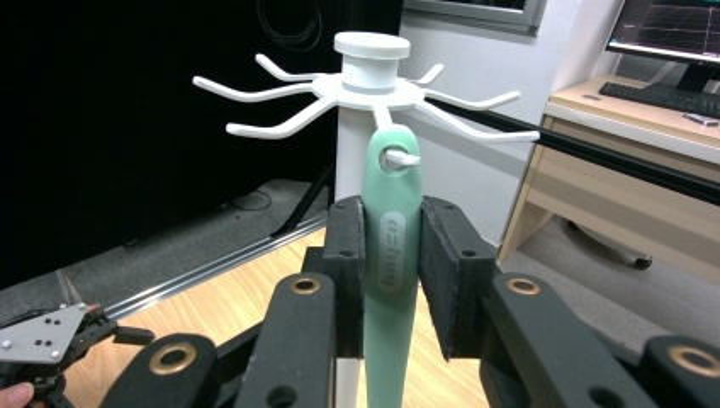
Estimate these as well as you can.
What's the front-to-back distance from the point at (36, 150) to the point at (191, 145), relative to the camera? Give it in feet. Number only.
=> 1.2
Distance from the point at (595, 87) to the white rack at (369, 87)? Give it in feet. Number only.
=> 5.2
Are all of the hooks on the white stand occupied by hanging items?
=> No, they are not.
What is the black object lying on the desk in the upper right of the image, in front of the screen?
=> It is a computer keyboard.
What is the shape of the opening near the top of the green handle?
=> The opening is rounded, roughly oval in shape.
